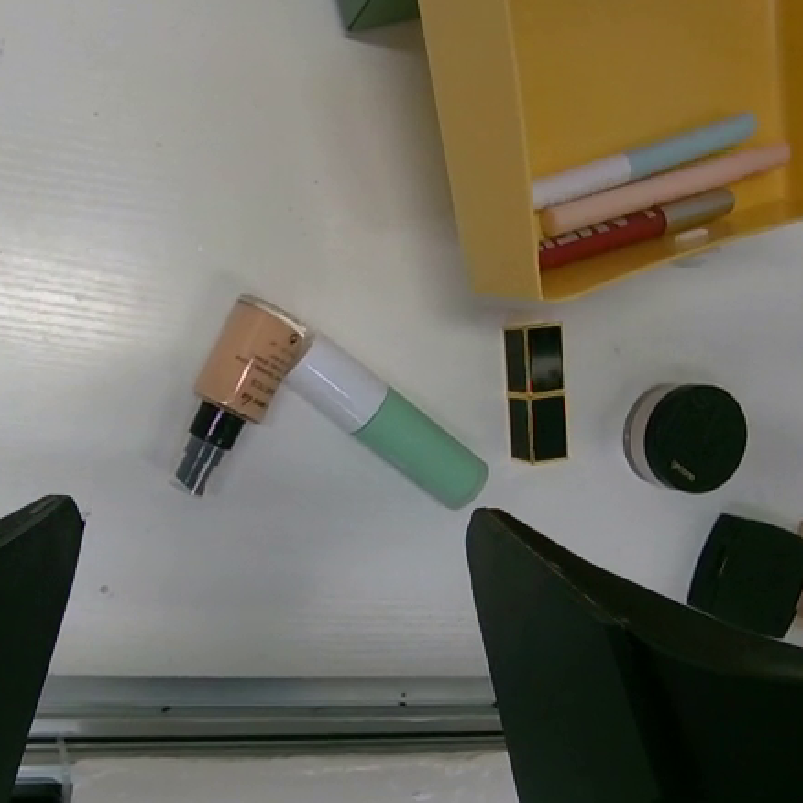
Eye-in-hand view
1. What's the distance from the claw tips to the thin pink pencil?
11.8 in
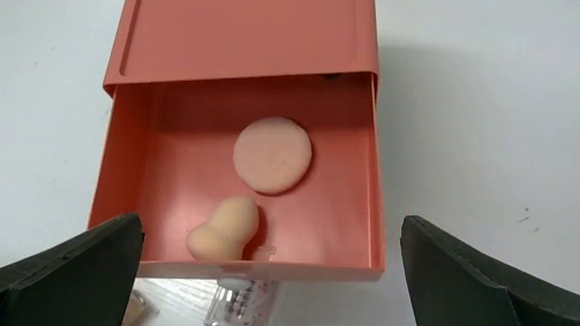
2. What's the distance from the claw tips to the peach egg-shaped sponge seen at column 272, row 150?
7.4 in
